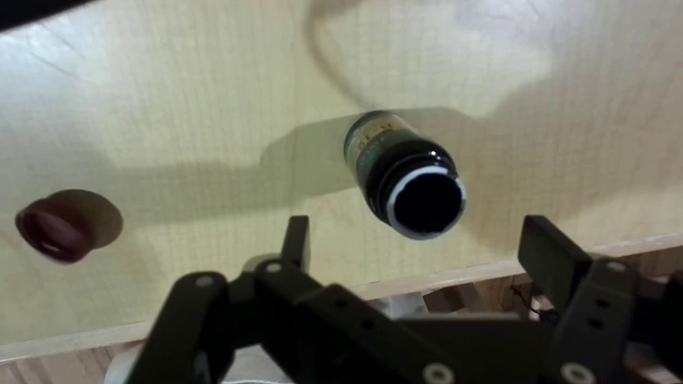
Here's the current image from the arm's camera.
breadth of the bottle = 4.7 centimetres.
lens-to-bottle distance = 20.1 centimetres.
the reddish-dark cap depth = 22.4 centimetres.
